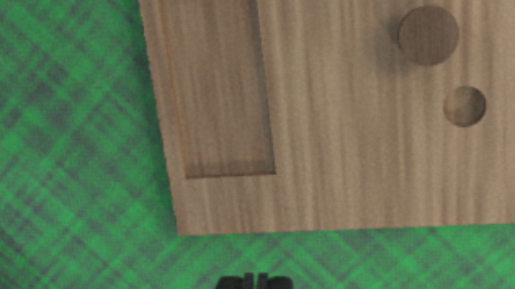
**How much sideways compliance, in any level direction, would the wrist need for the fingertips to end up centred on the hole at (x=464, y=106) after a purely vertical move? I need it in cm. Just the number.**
6

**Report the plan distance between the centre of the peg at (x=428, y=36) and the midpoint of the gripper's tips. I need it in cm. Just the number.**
6

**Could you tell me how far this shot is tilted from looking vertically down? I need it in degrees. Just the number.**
19

